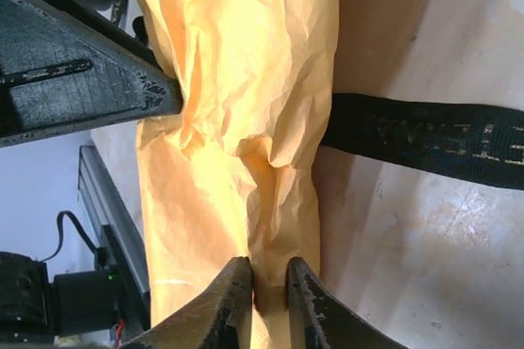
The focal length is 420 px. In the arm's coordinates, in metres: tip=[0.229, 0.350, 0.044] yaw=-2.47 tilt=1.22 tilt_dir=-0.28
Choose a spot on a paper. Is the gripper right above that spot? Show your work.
Paper: pixel (243, 22)
Spot straight below the gripper: (268, 265)
Error right in the picture ≈ 0.016 m (measured parallel to the ground, though from here the point appears left of the landing spot)
Error up in the picture ≈ 0.076 m
Picture right, in the arm's axes = (cos(yaw), sin(yaw)) = (cos(-2.47), sin(-2.47)) = (-0.783, -0.622)
Picture up, in the arm's axes = (-sin(yaw), cos(yaw)) = (0.622, -0.783)
Move = error right × picture right + error up × picture up = 0.016 × (-0.783, -0.622) + 0.076 × (0.622, -0.783) = (0.035, -0.069) m
New position = tip + move = (0.229, 0.350) + (0.035, -0.069) = (0.264, 0.281) m
Distance to move = √(0.035² + (-0.069)²) = 0.077 m
Lined up (within 0.02 m)? 0.077 ≥ 0.02, so no
